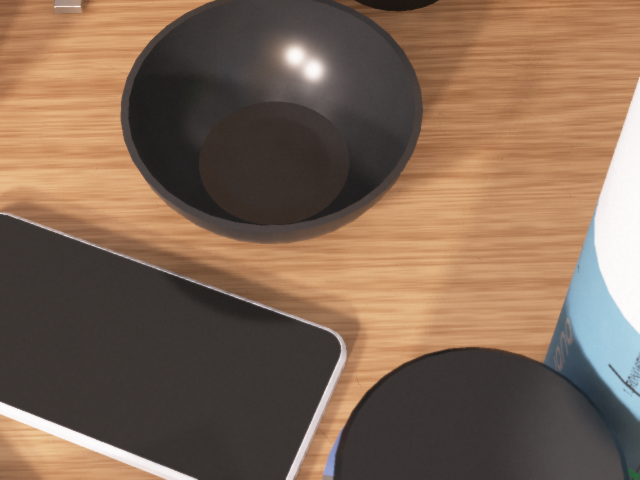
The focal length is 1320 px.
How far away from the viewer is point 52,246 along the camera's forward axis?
1.698 feet

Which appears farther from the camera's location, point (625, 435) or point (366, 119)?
point (366, 119)

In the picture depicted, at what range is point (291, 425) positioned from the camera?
1.570ft

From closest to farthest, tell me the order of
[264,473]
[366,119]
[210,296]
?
[264,473], [210,296], [366,119]

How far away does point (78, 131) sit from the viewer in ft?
1.828

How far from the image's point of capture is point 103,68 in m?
0.575

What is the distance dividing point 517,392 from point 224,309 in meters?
0.172

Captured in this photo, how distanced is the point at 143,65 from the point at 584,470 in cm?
25.9

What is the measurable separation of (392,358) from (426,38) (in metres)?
0.159

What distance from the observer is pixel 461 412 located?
354 millimetres

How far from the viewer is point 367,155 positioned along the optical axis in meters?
0.539

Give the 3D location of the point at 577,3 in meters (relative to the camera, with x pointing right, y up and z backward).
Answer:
(0.116, 0.107, -0.596)

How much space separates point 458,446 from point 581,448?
3.2cm

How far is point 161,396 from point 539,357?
14.3 cm

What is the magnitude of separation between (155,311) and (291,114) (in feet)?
0.358

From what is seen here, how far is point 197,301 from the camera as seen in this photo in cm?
50.5

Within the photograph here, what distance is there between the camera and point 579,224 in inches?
21.03

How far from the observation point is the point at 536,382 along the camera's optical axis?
0.359 m

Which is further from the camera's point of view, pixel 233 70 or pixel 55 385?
pixel 233 70

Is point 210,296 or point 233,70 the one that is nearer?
point 210,296

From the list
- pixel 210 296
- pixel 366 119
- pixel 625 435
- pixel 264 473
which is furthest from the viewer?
pixel 366 119

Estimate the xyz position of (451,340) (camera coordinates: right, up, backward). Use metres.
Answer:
(0.050, -0.038, -0.506)

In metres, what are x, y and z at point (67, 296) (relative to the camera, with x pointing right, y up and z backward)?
(-0.097, -0.022, -0.506)
